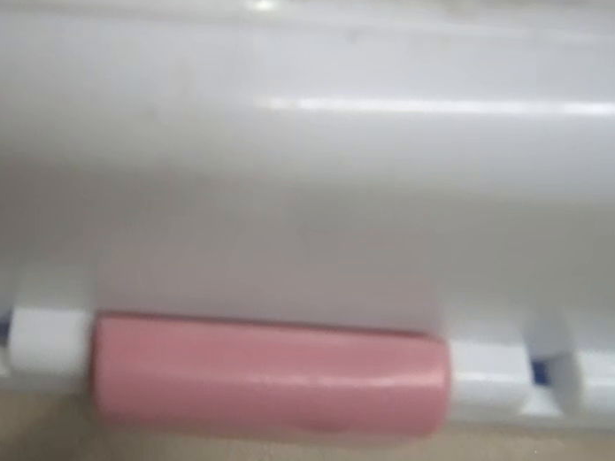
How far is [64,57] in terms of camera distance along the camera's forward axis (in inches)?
1.94

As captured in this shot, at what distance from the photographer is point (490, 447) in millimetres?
180

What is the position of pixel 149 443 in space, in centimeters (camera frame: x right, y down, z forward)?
(-4.1, 5.2, 15.3)

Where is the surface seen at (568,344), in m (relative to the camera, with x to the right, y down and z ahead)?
(0.033, 0.014, 0.096)

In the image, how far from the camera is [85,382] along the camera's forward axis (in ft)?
0.271

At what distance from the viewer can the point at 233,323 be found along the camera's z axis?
0.271ft

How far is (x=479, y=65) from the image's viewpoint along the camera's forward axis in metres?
0.061

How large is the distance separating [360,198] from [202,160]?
0.055 ft

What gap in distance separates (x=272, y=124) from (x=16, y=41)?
2.5 centimetres

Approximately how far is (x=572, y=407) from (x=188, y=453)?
9.3 cm

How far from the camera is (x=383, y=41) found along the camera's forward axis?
0.059 m

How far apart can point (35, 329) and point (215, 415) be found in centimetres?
2.7

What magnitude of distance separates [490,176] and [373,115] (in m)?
0.013

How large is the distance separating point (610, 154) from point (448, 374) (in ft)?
0.115

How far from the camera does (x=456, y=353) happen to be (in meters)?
0.092

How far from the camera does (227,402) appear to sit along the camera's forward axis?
8.2 centimetres

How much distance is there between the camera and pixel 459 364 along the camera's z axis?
3.60 inches

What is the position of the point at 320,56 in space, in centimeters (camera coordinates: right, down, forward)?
(0.1, -1.5, 5.7)
